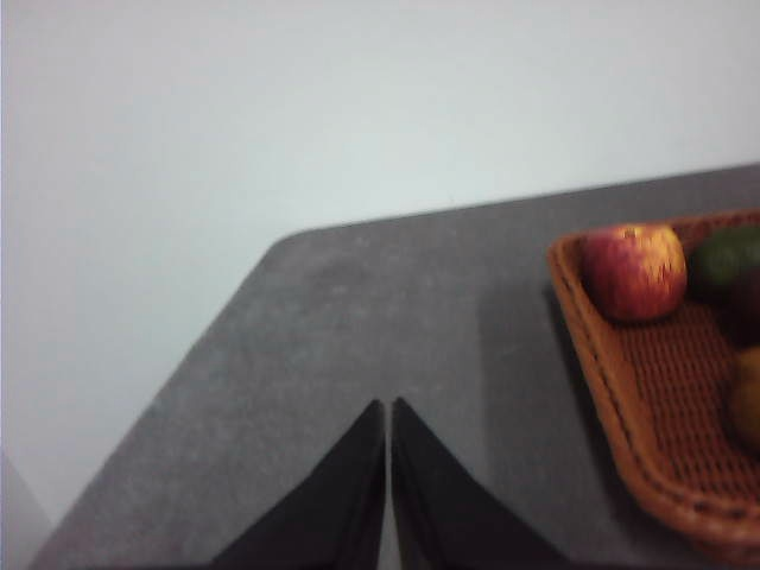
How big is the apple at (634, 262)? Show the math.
Actual size ≈ 7.1 cm
Opposite edges: (634, 225), (634, 321)
Apparent size = 321 − 225 = 96 px
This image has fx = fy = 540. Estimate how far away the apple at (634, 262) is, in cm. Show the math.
Distance = focal length × actual size / apparent size = 540 × 7.1 / 96 = 39.9 cm
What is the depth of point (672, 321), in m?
0.401
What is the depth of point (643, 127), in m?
0.679
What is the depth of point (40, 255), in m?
0.823
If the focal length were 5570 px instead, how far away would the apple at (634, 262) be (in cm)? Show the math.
Distance = focal length × actual size / apparent size = 5570 × 7.1 / 96 = 411.9 cm
